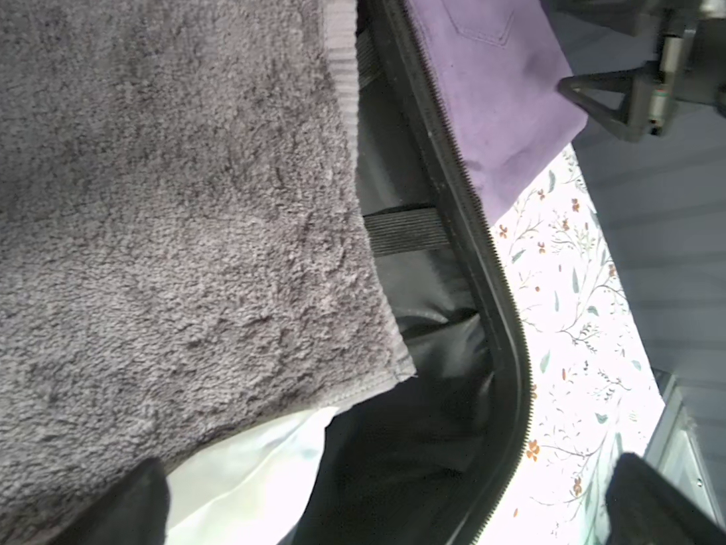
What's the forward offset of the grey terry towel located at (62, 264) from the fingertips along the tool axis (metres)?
0.075

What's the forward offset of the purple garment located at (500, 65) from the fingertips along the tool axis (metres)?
0.384

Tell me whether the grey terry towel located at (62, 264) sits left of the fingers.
Yes.

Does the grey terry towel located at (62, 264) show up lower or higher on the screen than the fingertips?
Higher.

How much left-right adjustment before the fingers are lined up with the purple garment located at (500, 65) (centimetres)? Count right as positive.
11.3

